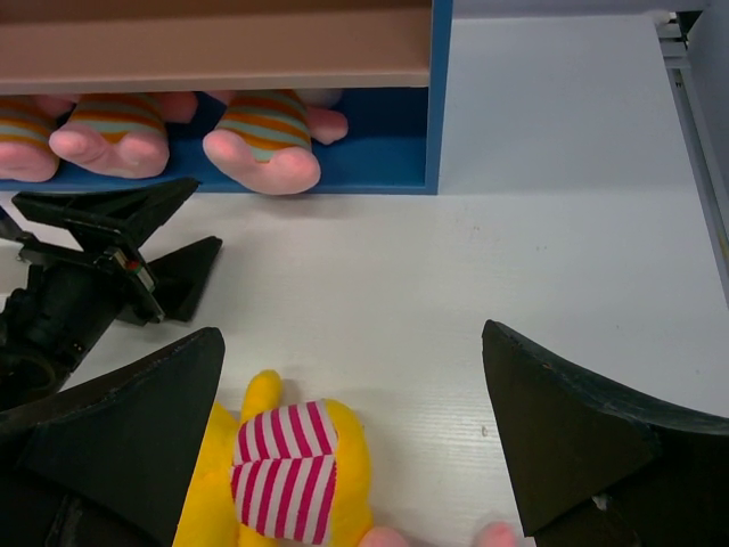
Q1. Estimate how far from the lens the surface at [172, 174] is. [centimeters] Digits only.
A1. 44.9

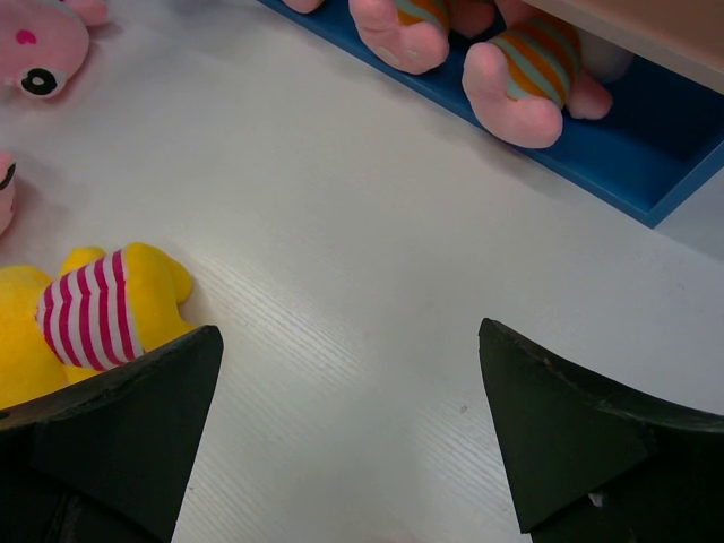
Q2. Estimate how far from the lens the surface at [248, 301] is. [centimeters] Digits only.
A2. 36.4

